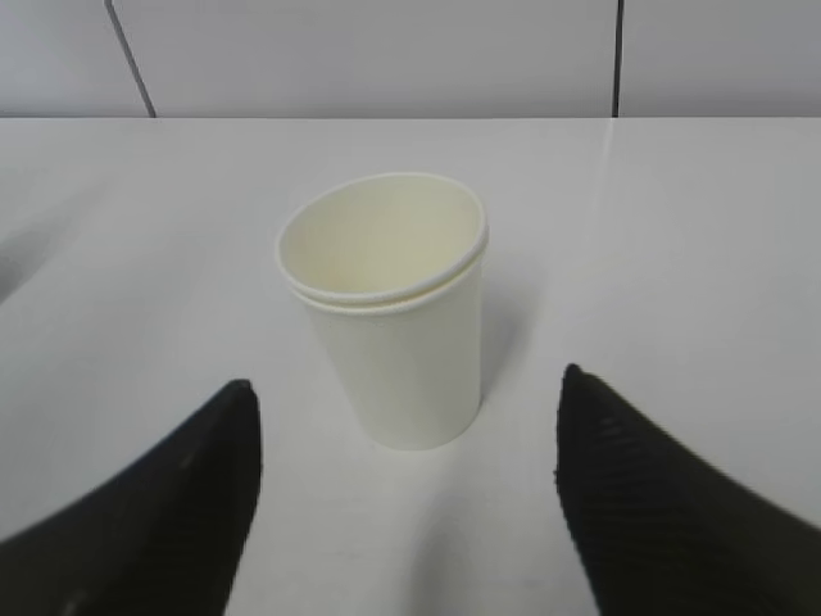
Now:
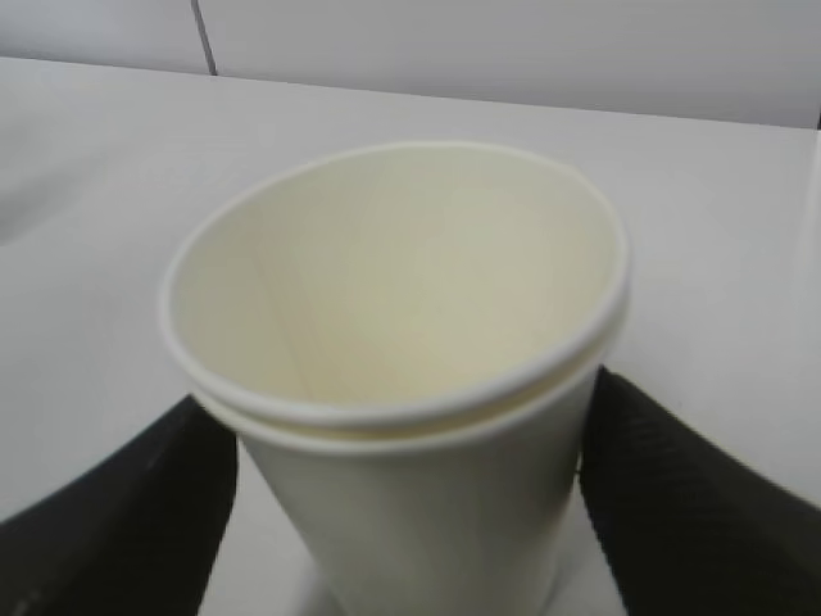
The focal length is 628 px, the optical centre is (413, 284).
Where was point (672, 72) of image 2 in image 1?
[512, 87]
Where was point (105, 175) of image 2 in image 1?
[93, 211]
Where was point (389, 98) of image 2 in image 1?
[308, 123]
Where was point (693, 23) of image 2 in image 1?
[520, 52]
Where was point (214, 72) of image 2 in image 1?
[153, 113]
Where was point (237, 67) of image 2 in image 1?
[171, 105]
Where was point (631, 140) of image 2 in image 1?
[490, 139]
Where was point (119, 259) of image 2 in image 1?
[135, 271]
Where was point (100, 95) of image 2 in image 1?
[56, 145]
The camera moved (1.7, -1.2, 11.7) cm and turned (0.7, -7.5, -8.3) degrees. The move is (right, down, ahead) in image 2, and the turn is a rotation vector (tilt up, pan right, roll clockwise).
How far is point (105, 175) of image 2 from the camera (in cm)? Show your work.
In image 1: (93, 211)
Lens distortion: small
With the camera's turn undone = (93, 211) rotated by (-0.7, 7.5, 8.3) degrees = (203, 185)
Disparity in x = 203 - 105 = 98 px
Pixels from centre = 203 - 413 = -210 px
Depth = (focal length × move right - pixels from centre × move ahead) / disparity = (628 × 1.7 - (-210) × 11.7) / 98 = (1067.6 - (-2457)) / 98 = 3524.6 / 98 = 36.0 cm
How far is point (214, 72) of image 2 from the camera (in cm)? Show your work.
In image 1: (153, 113)
Lens distortion: small
With the camera's turn undone = (153, 113) rotated by (-0.7, 7.5, 8.3) degrees = (270, 100)
Disparity in x = 270 - 214 = 56 px
Pixels from centre = 270 - 413 = -143 px
Depth = (focal length × move right - pixels from centre × move ahead) / disparity = (628 × 1.7 - (-143) × 11.7) / 56 = (1067.6 - (-1673.1)) / 56 = 2740.7 / 56 = 48.9 cm
